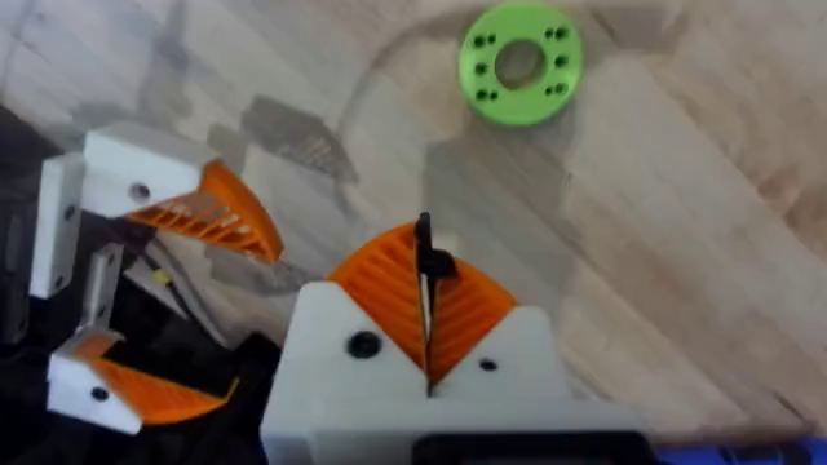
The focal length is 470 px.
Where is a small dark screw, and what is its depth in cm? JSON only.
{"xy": [363, 342], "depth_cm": 13.8}
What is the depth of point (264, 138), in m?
0.392
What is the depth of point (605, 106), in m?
0.362
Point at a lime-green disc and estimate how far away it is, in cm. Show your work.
Pixel: (521, 105)
Edge pixels: (459, 63), (583, 63)
Span in pixels = 583 - 459 = 124 px
Real span ≈ 8.7 cm
Depth = focal length · real span / span in pixels = 470 · 8.7 / 124 = 33.0 cm
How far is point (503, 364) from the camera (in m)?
0.130
